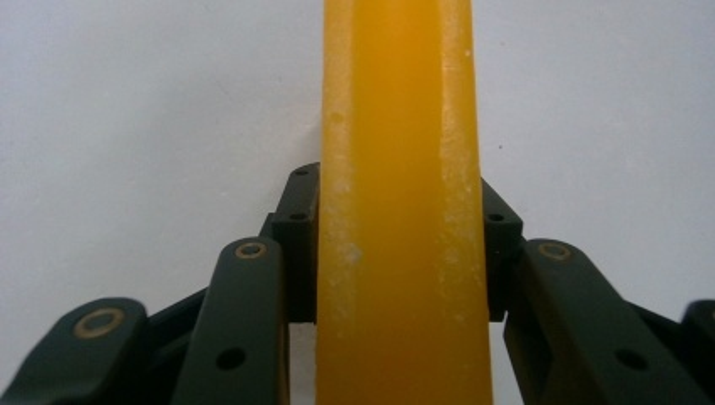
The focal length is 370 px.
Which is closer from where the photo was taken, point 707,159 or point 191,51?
point 191,51

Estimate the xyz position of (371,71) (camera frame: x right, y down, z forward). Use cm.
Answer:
(0.3, -2.8, 7.8)

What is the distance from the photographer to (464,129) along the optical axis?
0.077 metres

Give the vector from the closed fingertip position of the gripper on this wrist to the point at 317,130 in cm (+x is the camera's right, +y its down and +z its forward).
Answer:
(-1.9, -2.2, 2.6)

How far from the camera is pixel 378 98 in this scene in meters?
0.077

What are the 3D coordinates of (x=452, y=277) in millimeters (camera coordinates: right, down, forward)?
(18, 15, 71)

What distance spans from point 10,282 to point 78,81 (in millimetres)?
69

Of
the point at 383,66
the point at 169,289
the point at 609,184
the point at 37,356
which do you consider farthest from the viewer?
the point at 609,184

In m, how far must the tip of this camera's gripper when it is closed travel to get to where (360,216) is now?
0.036

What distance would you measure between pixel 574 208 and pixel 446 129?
0.095m

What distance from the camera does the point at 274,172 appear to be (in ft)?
0.425

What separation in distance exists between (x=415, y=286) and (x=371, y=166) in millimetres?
25

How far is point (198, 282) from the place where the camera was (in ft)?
0.395

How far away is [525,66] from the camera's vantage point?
0.149 metres

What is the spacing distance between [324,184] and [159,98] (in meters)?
0.088

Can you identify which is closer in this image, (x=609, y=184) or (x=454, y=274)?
(x=454, y=274)

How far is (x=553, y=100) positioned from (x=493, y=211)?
9.2 cm

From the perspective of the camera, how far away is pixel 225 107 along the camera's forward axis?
0.131 m

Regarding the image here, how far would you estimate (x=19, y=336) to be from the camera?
0.365 ft

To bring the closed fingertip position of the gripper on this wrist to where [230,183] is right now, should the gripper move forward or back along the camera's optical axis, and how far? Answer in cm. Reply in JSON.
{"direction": "forward", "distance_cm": 1.9}

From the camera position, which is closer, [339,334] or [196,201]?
[339,334]

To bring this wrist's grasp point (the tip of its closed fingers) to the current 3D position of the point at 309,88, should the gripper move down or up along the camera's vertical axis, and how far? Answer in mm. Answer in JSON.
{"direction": "up", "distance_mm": 38}

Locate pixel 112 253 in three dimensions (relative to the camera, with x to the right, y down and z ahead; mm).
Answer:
(-80, 17, 118)

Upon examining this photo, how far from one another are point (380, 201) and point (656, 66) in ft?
0.535

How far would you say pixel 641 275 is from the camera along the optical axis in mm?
141

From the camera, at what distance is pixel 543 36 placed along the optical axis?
15.3cm

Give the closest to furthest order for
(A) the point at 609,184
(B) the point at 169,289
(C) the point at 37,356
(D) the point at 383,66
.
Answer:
(C) the point at 37,356 → (D) the point at 383,66 → (B) the point at 169,289 → (A) the point at 609,184
